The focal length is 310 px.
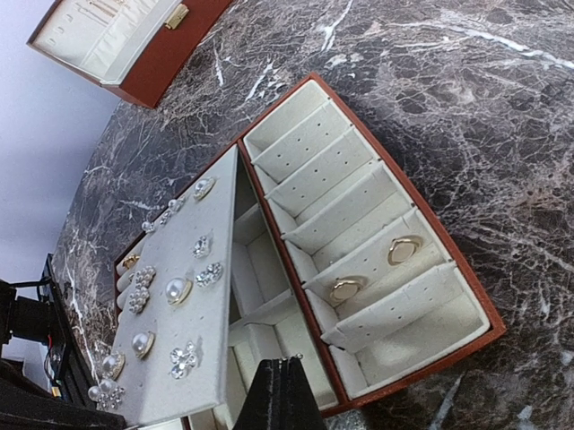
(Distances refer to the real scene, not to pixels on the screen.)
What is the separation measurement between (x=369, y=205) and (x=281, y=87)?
5.03 inches

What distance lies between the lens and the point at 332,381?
97mm

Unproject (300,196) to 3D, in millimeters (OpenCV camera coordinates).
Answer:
(10, -9, 148)

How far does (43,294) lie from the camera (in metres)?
0.399

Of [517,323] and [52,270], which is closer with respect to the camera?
[517,323]

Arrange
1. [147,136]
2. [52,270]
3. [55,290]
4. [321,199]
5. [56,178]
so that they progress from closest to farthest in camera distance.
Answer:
[321,199]
[147,136]
[55,290]
[52,270]
[56,178]

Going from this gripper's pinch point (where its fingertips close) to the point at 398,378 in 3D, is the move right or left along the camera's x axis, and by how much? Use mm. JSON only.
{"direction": "right", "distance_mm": 38}

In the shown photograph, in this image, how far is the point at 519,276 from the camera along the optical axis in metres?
0.089

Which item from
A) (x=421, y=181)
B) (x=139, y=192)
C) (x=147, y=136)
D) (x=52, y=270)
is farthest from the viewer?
(x=52, y=270)

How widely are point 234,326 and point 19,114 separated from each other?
1.952ft

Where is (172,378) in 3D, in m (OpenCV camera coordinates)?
(-0.031, 0.047, 0.077)

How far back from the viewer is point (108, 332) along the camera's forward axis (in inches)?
9.78

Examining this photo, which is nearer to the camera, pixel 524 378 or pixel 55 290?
pixel 524 378

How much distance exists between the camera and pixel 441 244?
0.092 metres

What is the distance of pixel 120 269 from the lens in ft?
0.706

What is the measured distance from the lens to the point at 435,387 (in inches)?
3.69

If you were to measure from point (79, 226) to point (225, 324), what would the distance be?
437mm

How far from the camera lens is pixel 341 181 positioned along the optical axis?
0.147 metres

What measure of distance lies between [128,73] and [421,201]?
36.1 cm

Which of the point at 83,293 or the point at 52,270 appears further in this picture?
the point at 52,270

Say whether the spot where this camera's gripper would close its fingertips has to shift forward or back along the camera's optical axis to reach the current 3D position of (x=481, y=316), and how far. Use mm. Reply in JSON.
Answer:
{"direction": "back", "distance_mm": 17}

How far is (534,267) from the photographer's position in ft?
0.282

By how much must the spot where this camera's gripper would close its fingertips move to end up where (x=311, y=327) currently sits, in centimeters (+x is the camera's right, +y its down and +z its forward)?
(1.2, -1.0, 1.6)

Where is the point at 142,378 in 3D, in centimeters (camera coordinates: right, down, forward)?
(-4.7, 5.6, 8.9)

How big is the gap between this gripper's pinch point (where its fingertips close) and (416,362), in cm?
5.4

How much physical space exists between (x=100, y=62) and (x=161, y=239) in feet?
1.488
